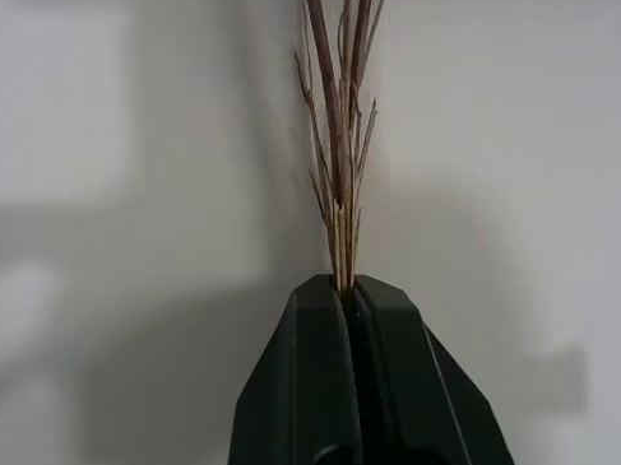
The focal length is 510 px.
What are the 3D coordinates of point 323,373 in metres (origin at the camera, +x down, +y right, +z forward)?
(0.019, 0.002, 0.066)

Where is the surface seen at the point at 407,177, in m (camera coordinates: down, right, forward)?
(-0.012, 0.022, 0.116)

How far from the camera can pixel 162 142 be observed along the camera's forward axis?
0.121m

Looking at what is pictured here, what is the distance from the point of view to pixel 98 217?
0.117 metres

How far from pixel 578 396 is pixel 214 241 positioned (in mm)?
91

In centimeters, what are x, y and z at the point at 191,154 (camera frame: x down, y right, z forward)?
(-1.8, -2.8, 12.0)

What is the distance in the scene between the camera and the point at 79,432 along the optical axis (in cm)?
11.0

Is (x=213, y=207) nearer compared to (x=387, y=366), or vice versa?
(x=387, y=366)

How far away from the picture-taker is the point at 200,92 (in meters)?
0.122

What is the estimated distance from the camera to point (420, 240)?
116 mm

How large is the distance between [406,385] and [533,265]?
66 mm

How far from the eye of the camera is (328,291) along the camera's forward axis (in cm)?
8.6

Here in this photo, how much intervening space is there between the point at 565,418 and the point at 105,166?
0.400ft

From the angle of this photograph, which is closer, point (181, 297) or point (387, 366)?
point (387, 366)

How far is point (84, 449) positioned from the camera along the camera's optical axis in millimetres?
110

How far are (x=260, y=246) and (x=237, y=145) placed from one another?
2.5 centimetres

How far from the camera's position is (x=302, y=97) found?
0.118 metres

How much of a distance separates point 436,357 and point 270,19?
0.089m

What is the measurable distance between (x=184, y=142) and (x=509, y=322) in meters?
0.087

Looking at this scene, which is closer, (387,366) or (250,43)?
(387,366)

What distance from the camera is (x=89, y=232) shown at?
11.7cm
